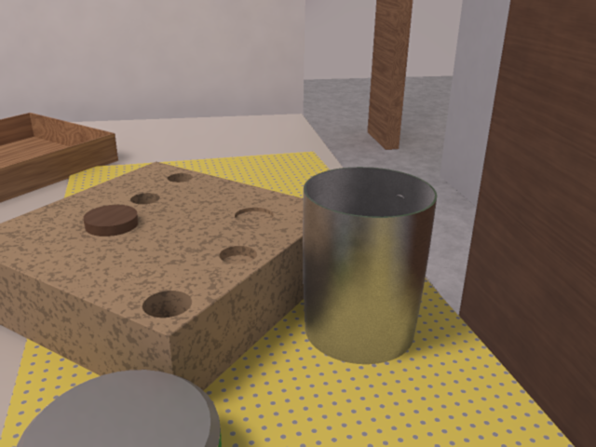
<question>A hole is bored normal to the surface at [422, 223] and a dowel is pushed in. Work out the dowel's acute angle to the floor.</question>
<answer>0°</answer>
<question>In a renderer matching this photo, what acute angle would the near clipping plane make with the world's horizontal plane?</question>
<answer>64°</answer>
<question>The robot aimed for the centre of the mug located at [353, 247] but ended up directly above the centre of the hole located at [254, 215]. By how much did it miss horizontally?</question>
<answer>9.4 cm</answer>
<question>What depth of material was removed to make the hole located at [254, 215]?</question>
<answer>0.3 cm</answer>
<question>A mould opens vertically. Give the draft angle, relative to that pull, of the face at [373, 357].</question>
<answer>3°</answer>
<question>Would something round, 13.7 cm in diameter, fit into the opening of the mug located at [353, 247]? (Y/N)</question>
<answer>N</answer>
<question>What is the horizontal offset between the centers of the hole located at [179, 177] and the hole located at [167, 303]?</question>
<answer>18.5 cm</answer>
